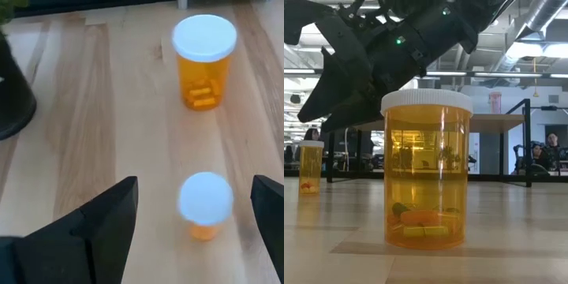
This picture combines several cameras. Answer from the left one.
The left/right displacement of the small orange bottle at x=204, y=206 relative to the tool tip is 0.2 in right.
As far as I can tell, the small orange bottle at x=204, y=206 is 4.9 in from the camera.
